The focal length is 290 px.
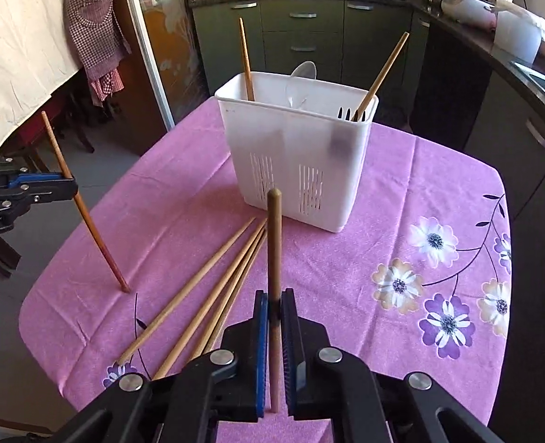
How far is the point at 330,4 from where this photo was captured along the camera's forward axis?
1.25 m

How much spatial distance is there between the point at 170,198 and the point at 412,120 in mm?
1558

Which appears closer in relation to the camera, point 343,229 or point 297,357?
point 297,357

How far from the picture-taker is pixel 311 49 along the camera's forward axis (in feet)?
4.93

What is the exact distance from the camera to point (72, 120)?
157.3 cm

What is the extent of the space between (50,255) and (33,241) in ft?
0.86

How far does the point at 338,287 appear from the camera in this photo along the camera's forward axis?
0.29 m

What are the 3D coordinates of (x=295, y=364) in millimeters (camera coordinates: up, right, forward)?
(-42, 7, 77)

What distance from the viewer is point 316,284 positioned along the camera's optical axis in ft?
0.98

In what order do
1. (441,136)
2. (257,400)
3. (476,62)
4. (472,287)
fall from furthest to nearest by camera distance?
(441,136)
(476,62)
(472,287)
(257,400)

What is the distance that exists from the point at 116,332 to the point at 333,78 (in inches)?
71.28

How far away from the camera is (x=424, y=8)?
1.05 meters

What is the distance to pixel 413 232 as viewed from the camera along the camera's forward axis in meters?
0.33

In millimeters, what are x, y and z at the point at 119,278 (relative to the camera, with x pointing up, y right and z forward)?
(-64, -174, 292)

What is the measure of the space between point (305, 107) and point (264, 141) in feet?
0.19

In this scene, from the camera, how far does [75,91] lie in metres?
1.77

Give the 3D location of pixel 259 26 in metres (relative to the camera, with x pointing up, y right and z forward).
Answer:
(1.132, -0.070, 1.407)

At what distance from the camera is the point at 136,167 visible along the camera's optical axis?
0.44 metres

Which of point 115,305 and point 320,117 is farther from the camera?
point 115,305

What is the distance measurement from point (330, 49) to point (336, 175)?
1598 millimetres

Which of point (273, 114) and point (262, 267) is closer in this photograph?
point (273, 114)

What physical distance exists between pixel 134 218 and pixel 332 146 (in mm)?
285

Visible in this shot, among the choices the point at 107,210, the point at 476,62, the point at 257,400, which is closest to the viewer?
the point at 257,400
